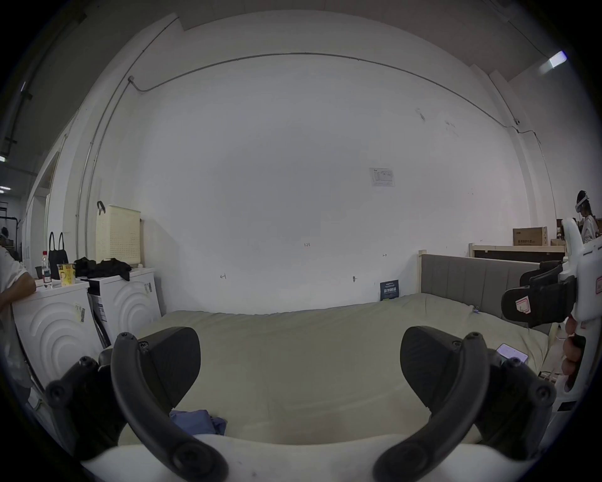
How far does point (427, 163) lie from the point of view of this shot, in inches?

52.9

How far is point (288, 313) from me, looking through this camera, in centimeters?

113.7

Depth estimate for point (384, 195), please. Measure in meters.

1.312

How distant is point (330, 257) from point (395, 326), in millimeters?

660

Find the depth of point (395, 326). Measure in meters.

0.780

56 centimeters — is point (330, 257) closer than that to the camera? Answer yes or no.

No.

